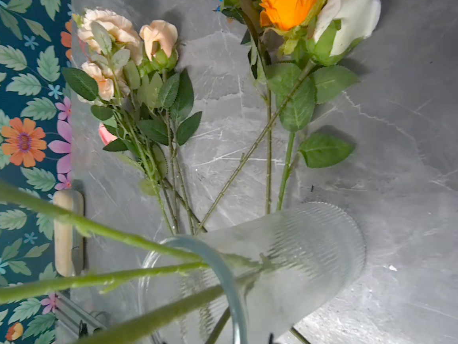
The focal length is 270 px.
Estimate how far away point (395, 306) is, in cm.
23.9
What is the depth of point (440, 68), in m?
0.21
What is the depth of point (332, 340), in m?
0.27
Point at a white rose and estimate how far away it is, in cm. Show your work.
Position in the image: (353, 6)
Endpoints: (324, 6), (373, 30)
Span in pixels = sqrt((373 - 324)**2 + (30 - 6)**2) = 55 px
Physical span ~ 4.5 cm
Distance from the camera = focal length * physical span / span in pixels = 270 * 4.5 / 55 = 22.1 cm
